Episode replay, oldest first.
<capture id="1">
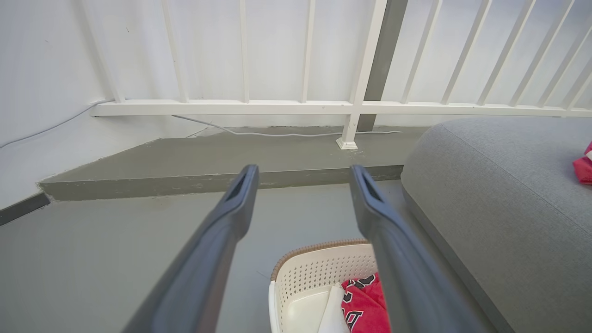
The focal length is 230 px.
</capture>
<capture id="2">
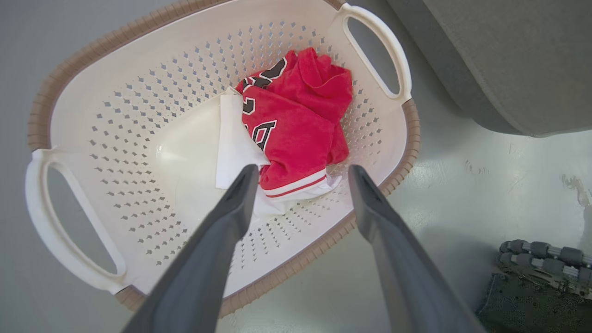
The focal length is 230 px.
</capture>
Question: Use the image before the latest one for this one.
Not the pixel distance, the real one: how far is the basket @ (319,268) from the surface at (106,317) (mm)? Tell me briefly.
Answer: Close to 444 millimeters.

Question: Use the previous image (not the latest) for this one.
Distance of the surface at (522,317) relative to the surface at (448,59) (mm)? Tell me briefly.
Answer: About 1000 millimeters.

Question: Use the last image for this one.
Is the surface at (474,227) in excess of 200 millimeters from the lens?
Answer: yep

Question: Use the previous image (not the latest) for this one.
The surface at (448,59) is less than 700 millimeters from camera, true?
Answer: nope

